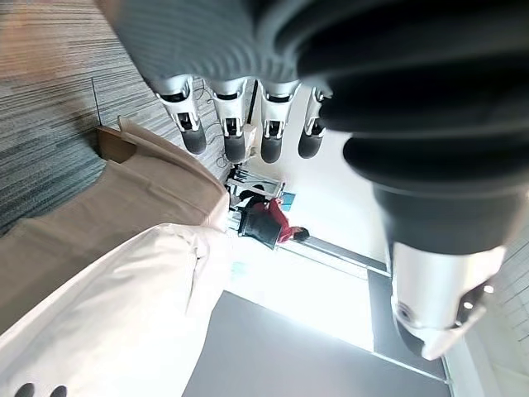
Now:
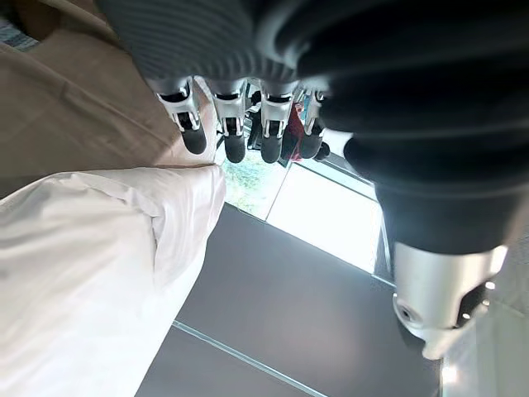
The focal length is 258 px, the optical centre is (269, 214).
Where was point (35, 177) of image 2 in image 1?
[137, 232]
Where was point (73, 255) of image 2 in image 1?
[163, 273]
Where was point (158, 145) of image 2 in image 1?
[201, 215]
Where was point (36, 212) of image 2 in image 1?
[152, 243]
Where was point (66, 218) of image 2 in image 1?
[163, 250]
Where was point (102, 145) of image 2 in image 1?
[171, 214]
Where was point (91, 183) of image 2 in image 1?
[177, 230]
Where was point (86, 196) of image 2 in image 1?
[173, 237]
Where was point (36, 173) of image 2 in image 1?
[137, 228]
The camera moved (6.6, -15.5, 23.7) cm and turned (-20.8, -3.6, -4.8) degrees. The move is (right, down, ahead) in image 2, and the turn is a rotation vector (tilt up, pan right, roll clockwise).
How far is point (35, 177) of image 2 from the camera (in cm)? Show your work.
Match in image 1: (137, 232)
Lens distortion: small
Corrected for the turn = (137, 232) rotated by (20.8, 3.6, 4.8) degrees = (154, 126)
Parallax in x = 154 - 35 = 119 px
Pixels from centre = 154 - 269 = -115 px
Depth = (focal length * move right - pixels from centre * move ahead) / parallax = (258 * 6.6 - (-115) * 23.7) / 119 = (1702.8 - (-2725.5)) / 119 = 4428.3 / 119 = 37.2 cm
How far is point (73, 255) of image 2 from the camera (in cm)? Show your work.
Match in image 1: (163, 273)
Lens distortion: small
Corrected for the turn = (163, 273) rotated by (20.8, 3.6, 4.8) degrees = (182, 170)
Parallax in x = 182 - 73 = 109 px
Pixels from centre = 182 - 269 = -87 px
Depth = (focal length * move right - pixels from centre * move ahead) / parallax = (258 * 6.6 - (-87) * 23.7) / 109 = (1702.8 - (-2061.9)) / 109 = 3764.7 / 109 = 34.5 cm
